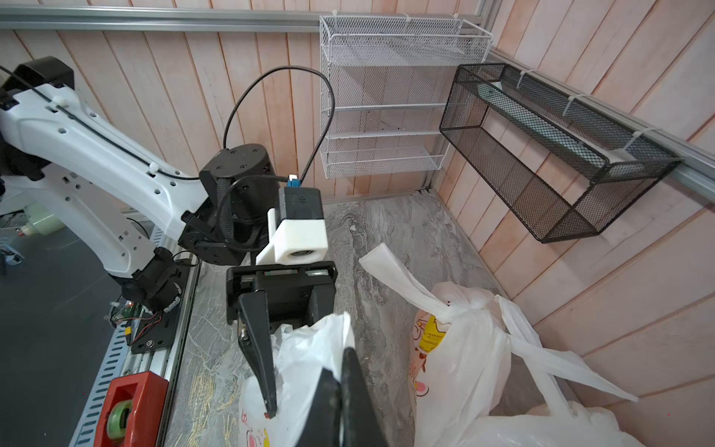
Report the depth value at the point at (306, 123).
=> 670mm
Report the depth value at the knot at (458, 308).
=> 362mm
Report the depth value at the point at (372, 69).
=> 557mm
